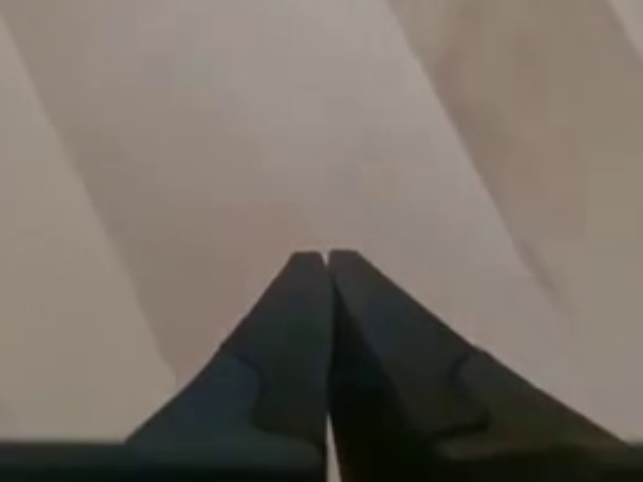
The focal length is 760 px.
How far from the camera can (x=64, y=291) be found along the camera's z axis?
199 mm

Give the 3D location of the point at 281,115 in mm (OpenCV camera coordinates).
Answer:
(-10, -32, 194)

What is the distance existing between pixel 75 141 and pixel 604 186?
0.13 metres

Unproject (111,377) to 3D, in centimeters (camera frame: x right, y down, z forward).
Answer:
(-5.6, 3.6, 20.0)

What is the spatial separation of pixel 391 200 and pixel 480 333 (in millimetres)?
39

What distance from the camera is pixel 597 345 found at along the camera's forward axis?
194 millimetres

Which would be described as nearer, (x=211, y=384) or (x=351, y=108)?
(x=211, y=384)

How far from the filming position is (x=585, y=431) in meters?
0.07

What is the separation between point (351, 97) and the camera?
193 mm

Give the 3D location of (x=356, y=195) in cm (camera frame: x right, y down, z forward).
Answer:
(0.8, -1.2, 19.4)

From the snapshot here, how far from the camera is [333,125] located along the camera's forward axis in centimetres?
19.3

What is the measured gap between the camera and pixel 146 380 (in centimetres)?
19.9

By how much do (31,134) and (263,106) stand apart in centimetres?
6.3

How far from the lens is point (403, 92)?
19.2 centimetres

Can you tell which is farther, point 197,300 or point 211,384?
point 197,300

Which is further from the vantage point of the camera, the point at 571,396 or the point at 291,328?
the point at 571,396

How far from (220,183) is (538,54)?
0.09 metres

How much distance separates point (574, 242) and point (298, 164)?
0.07m

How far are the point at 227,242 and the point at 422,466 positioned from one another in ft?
0.45

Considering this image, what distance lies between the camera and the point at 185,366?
0.20 m

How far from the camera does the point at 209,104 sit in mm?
194
